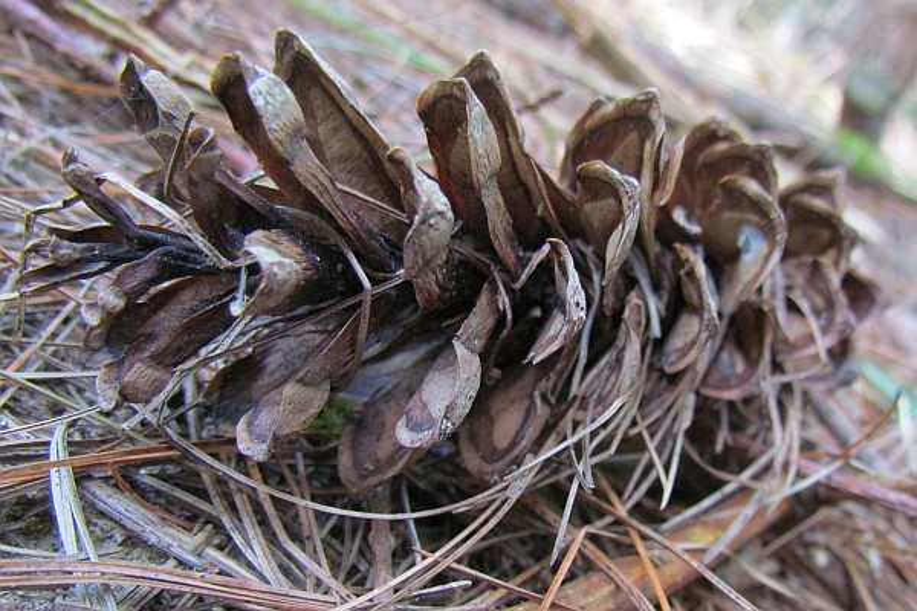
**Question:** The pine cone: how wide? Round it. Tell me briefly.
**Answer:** Around 5 centimetres across.

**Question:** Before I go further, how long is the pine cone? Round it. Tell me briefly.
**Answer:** Roughly 11 centimetres at its longest.

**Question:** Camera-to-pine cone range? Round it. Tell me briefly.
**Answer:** Estimated at 12 centimetres.

